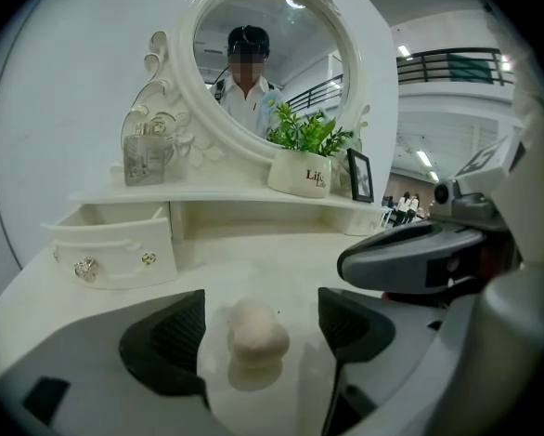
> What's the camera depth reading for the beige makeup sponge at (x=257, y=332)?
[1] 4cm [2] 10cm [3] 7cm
[2] 10cm
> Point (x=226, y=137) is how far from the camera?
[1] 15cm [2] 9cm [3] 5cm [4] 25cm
[4] 25cm
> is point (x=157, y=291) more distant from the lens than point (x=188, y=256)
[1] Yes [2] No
[2] No
